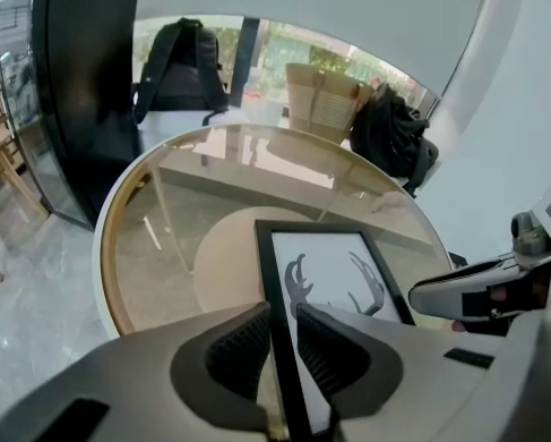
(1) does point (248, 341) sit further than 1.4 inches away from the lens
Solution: yes
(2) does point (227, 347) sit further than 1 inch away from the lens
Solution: yes
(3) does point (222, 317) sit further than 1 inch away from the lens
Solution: yes
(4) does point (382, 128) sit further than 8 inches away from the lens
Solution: yes
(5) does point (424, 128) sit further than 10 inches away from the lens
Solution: yes
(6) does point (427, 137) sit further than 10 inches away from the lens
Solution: yes
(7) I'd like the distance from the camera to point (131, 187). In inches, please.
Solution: approximately 7.7 inches
